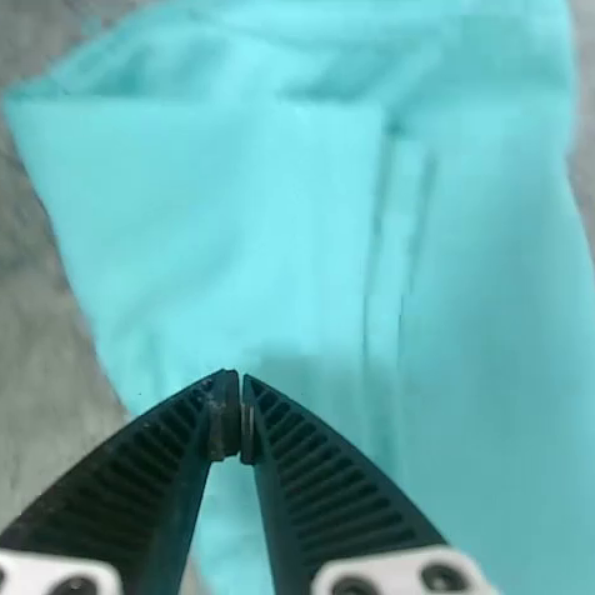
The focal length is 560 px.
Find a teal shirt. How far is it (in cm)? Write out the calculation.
Position in the image: (336, 245)
Endpoints: (92, 338), (593, 270)
Span in pixels = sqrt((593 - 92)^2 + (338 - 270)^2) = 506 px
Real span: about 13.9 cm
Depth = focal length * real span / span in pixels = 560 * 13.9 / 506 = 15.4 cm
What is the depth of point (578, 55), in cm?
14.3
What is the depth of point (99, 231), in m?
0.135
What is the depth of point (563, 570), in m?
0.181
